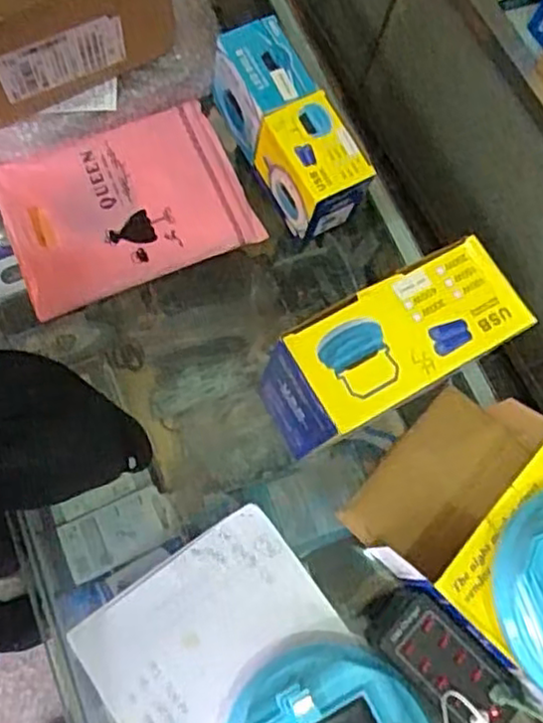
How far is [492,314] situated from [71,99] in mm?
487

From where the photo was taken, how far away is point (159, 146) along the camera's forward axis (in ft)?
2.498

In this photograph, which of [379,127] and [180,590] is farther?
[379,127]

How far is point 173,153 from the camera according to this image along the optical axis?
0.762 metres

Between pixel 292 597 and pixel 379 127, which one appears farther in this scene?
pixel 379 127

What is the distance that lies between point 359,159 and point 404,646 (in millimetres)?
444

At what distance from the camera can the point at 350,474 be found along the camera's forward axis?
2.933 ft

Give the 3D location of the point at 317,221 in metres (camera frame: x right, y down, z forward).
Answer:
(0.048, -0.146, 0.710)

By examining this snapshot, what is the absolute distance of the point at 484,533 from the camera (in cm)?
61.7

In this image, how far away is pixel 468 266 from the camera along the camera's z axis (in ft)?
1.842

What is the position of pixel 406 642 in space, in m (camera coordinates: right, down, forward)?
(0.113, 0.237, 0.617)

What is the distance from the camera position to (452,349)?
1.772 ft

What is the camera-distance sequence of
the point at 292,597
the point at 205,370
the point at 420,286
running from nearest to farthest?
the point at 420,286
the point at 292,597
the point at 205,370

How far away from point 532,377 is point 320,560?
30.67 inches

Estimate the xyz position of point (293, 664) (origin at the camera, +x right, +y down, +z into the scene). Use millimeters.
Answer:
(18, 253, 605)

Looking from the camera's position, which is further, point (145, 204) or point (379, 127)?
point (379, 127)

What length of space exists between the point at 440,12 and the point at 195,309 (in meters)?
0.883

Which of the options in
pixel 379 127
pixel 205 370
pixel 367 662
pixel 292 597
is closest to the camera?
pixel 367 662

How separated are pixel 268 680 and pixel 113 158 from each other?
1.783 feet

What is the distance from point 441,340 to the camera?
0.540 m

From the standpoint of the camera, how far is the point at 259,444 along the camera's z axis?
86.7 centimetres

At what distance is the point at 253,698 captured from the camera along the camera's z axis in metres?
0.592

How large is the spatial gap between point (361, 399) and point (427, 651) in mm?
248
